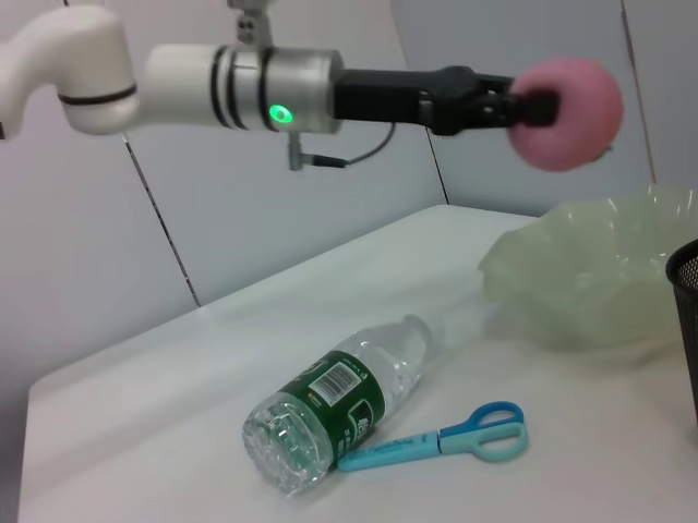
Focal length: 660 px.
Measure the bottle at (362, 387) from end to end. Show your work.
Actual size ≈ 16.3 cm
Endpoints: (257, 466), (431, 336)
Size in pixels = √((431 - 257)² + (466 - 336)²) = 217 px
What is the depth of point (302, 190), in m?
0.924
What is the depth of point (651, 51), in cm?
56.8
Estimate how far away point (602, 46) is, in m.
0.615
